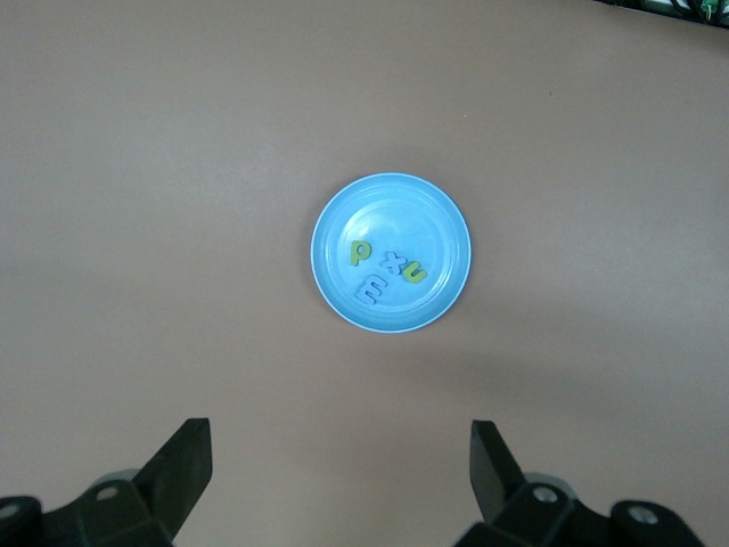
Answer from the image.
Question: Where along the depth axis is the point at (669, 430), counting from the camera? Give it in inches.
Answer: 23.3

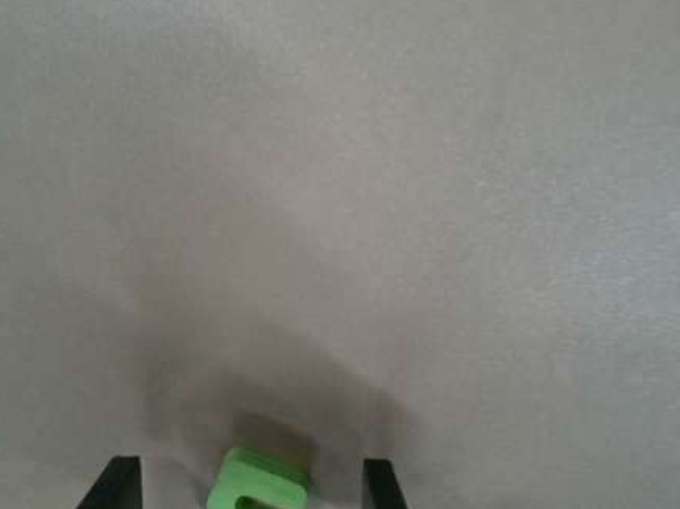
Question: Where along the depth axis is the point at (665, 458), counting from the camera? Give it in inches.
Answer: 6.3

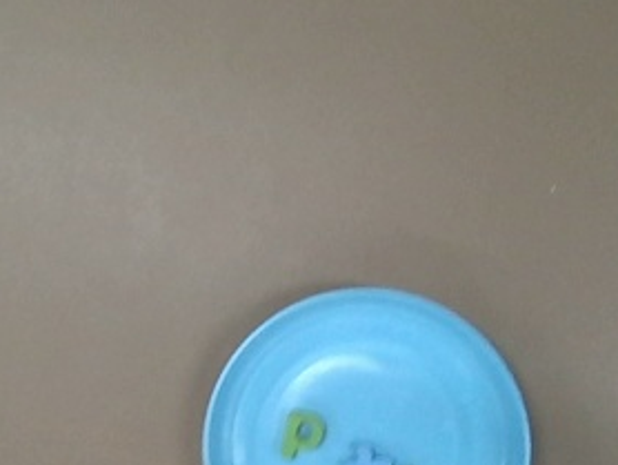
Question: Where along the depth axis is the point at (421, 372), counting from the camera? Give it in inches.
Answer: 21.4

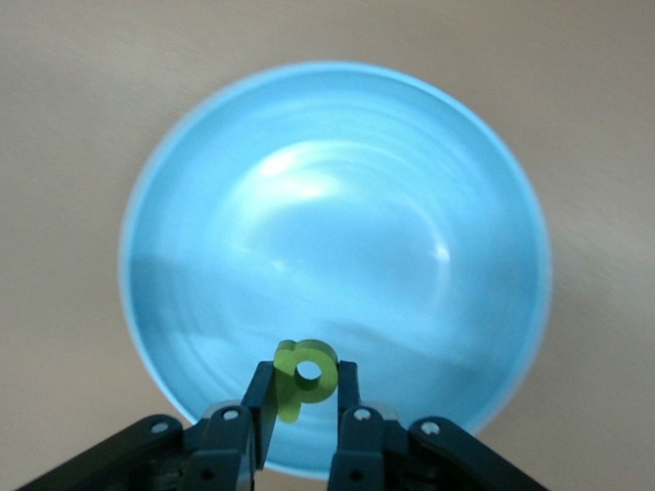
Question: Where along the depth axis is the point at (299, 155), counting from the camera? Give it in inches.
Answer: 7.6

